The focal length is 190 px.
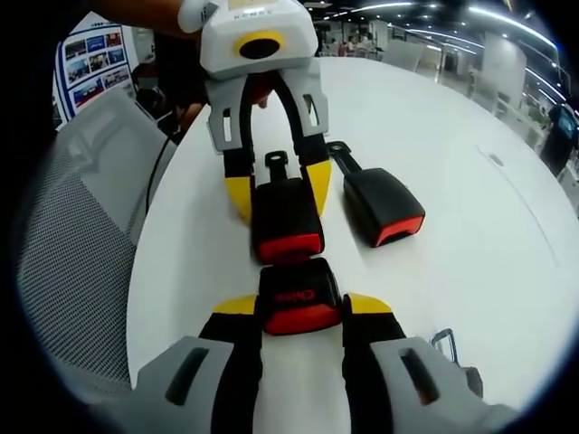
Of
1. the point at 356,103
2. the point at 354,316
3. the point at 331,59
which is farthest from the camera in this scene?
the point at 331,59

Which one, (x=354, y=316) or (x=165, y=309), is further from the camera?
(x=165, y=309)

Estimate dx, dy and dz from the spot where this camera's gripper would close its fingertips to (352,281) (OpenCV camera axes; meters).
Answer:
(0.038, -0.013, 0.004)

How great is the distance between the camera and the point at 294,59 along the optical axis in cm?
9.5

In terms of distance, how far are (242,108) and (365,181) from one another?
0.12 meters

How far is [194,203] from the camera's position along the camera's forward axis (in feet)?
0.65

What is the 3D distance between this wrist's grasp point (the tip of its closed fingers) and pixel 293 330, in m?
0.03

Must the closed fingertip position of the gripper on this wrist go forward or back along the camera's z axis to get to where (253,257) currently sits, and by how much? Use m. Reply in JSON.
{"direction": "forward", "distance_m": 0.025}

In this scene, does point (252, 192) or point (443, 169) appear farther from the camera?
point (443, 169)

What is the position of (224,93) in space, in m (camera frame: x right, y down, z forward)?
(-0.051, -0.089, 0.114)

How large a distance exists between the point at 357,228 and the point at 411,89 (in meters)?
0.65

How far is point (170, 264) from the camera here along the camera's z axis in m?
0.15

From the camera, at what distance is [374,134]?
26.2 cm

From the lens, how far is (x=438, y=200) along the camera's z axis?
0.552 ft

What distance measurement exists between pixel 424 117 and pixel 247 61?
40.9cm

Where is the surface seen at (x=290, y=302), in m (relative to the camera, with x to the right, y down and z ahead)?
(-0.002, 0.050, 0.102)

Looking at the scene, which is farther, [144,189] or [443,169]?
[144,189]

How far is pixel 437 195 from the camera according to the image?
0.566ft

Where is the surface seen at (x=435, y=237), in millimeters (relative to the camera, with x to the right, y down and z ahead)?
(130, 21, 141)

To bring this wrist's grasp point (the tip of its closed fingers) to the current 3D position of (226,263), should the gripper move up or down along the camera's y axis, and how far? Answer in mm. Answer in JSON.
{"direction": "up", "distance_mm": 21}

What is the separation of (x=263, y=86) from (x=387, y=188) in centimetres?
13.8

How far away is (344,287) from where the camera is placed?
5.00 inches

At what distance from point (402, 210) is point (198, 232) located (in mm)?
182

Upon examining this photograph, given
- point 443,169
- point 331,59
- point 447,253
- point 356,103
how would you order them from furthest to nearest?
point 331,59 → point 356,103 → point 443,169 → point 447,253

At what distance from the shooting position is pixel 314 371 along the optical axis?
0.09 m

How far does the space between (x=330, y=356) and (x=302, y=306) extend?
1.70 inches

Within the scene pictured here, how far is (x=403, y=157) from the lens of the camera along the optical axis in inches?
8.61
